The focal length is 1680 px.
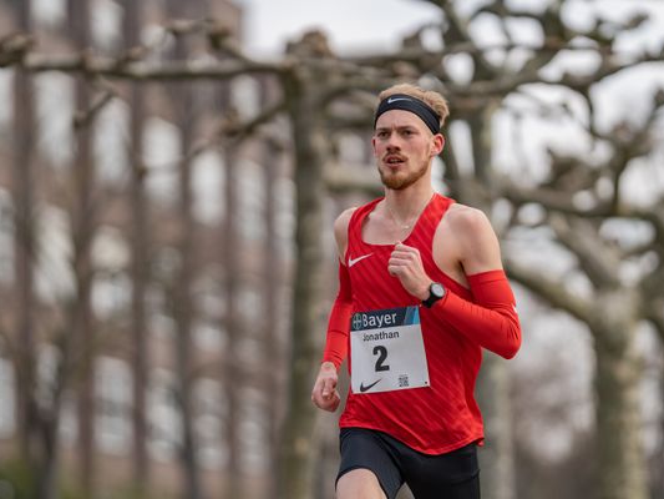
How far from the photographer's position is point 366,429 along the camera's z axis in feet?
19.3

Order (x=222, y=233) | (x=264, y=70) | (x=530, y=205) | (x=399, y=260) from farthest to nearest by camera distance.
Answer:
(x=222, y=233)
(x=530, y=205)
(x=264, y=70)
(x=399, y=260)

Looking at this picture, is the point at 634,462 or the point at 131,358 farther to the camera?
the point at 131,358

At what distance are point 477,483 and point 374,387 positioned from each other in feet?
1.72

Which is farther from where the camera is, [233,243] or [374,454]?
[233,243]

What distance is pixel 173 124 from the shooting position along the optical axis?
56.5 metres

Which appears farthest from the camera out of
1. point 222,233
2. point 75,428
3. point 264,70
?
point 222,233

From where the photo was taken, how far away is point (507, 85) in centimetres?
1433

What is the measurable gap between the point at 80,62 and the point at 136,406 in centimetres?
3761

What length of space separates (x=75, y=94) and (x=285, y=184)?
18201 mm

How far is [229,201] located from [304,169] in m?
44.8

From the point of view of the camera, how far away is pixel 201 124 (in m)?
58.3

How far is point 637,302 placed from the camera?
19.7 metres

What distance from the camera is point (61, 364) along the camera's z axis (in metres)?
31.2

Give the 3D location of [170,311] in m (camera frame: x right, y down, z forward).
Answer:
(-3.80, 1.45, 39.27)

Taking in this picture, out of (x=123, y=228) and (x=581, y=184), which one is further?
(x=123, y=228)

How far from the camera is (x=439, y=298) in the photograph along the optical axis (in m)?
5.58

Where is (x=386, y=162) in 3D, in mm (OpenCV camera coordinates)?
(190, -301, 5817)

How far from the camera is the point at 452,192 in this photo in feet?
51.4

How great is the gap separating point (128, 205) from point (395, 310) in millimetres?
44253

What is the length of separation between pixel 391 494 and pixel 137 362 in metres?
46.5

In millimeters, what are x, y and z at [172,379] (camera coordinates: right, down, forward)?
(-5161, 4213, 54202)

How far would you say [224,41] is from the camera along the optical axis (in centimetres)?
1528
